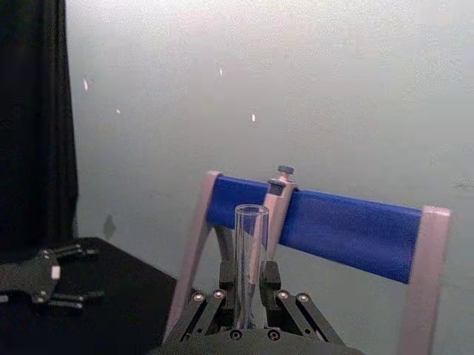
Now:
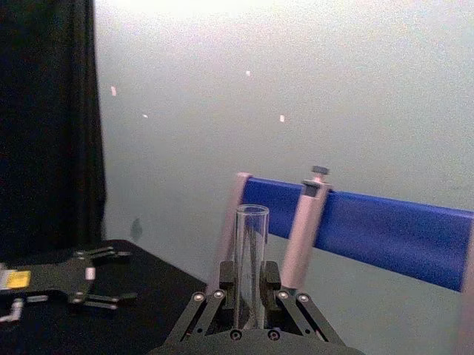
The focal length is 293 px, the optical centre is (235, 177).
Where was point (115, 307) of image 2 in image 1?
[82, 306]
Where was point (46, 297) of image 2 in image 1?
[6, 298]
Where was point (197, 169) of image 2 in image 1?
[170, 167]
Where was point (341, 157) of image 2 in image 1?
[308, 156]
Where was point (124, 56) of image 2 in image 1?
[97, 50]
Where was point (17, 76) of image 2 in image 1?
out of view
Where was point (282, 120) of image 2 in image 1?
[253, 120]
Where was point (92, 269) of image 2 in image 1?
[58, 268]
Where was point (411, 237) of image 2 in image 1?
[366, 234]
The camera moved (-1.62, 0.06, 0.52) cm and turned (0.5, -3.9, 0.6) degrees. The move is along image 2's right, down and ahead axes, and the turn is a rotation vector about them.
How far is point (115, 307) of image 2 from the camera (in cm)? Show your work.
Match in image 1: (82, 306)
Lens distortion: small
With the camera's turn undone = (82, 306) rotated by (-0.5, 3.9, -0.6) degrees = (107, 306)
Disparity in x = 107 - 115 = -8 px, too small to triangulate
Depth by eye ≈ 35.4 cm
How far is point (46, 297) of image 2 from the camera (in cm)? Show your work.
Match in image 1: (6, 298)
Lens distortion: small
With the camera's turn undone = (6, 298) rotated by (-0.5, 3.9, -0.6) degrees = (37, 297)
Disparity in x = 37 - 46 = -9 px, too small to triangulate
Depth by eye ≈ 34.6 cm
